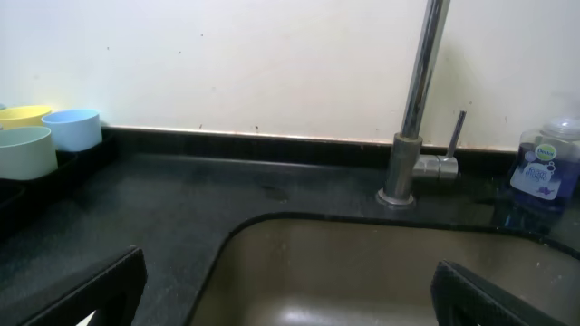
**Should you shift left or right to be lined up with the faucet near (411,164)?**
right

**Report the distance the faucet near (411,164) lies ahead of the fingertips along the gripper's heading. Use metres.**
0.289 metres

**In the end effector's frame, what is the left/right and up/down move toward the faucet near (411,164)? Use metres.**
0.163 metres right; 0.118 metres down

